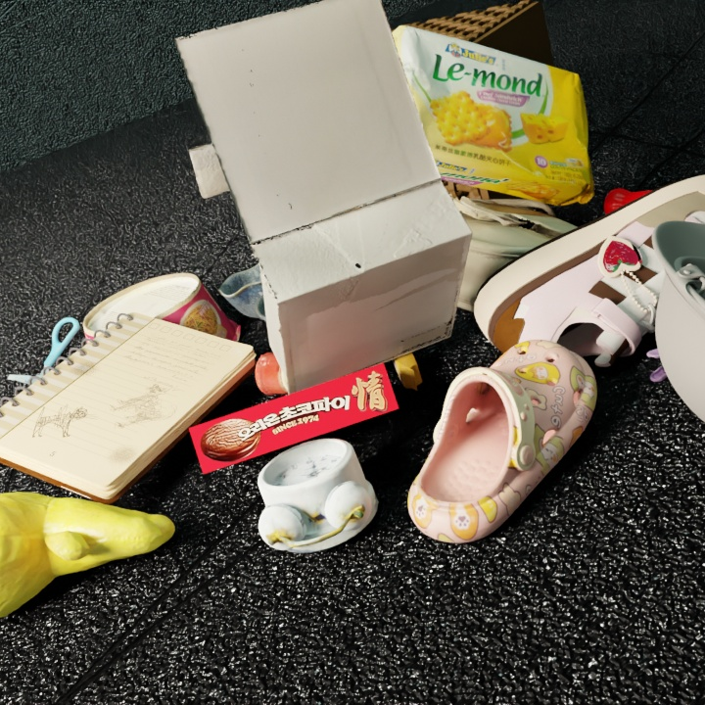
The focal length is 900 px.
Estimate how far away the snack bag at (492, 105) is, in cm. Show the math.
Edges: (394, 32), (592, 197)
Physical size across the line of sight ≈ 27.4 cm
Size in pixels = sqrt((592 - 394)^2 + (197 - 32)^2) = 258 px
Distance = focal length * physical size / size in pixels = 900 * 27.4 / 258 = 95.6 cm
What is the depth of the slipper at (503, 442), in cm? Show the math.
Edges: (571, 351), (416, 528)
Physical size across the line of sight ≈ 17.1 cm
Size in pixels = sqrt((571 - 416)^2 + (528 - 351)^2) = 235 px
Distance = focal length * physical size / size in pixels = 900 * 17.1 / 235 = 65.5 cm
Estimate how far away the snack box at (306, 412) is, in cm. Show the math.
Edges: (195, 451), (391, 385)
Physical size across the line of sight ≈ 16.8 cm
Size in pixels = sqrt((391 - 195)^2 + (451 - 385)^2) = 207 px
Distance = focal length * physical size / size in pixels = 900 * 16.8 / 207 = 73.0 cm
